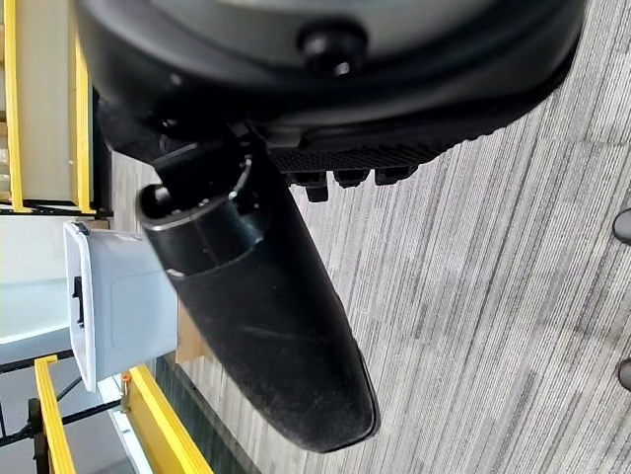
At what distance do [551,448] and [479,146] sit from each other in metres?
0.576

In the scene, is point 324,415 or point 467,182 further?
point 467,182

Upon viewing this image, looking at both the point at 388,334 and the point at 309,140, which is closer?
the point at 309,140

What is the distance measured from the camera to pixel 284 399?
87 millimetres

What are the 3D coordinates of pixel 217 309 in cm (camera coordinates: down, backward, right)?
(1.5, -7.3, -2.4)

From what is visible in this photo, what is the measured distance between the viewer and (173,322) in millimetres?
1194

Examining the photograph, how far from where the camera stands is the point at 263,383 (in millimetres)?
84

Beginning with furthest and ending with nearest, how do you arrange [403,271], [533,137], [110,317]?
[110,317]
[403,271]
[533,137]

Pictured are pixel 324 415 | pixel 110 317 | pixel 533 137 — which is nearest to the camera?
pixel 324 415

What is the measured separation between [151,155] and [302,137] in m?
0.032

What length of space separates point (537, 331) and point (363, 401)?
0.591m

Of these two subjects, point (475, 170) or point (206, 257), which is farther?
point (475, 170)

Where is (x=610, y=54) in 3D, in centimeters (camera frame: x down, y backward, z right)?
(-29.2, -43.7, 45.0)

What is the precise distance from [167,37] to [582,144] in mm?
636

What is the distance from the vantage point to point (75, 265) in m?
1.198

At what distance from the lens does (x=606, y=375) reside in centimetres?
47.1

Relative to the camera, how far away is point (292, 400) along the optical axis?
0.287ft

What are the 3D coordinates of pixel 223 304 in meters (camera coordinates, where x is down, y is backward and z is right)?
(0.014, -0.072, -0.022)

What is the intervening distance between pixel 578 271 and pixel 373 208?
0.416 metres

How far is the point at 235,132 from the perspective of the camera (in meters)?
0.061

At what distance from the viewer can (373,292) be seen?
30.59 inches

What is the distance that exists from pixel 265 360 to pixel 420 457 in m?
0.840

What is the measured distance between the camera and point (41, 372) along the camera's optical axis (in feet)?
4.634
